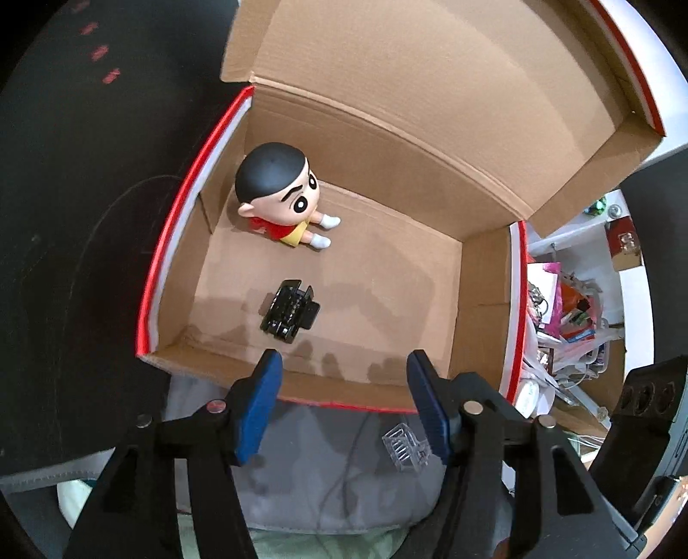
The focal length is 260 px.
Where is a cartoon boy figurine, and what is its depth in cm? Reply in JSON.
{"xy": [275, 185], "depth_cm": 17.4}
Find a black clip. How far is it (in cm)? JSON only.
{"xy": [292, 311], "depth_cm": 20.3}
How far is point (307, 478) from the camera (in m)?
0.214
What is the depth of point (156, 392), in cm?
15.9
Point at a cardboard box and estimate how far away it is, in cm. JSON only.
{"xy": [440, 123], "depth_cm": 17.4}
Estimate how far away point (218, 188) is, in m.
0.190
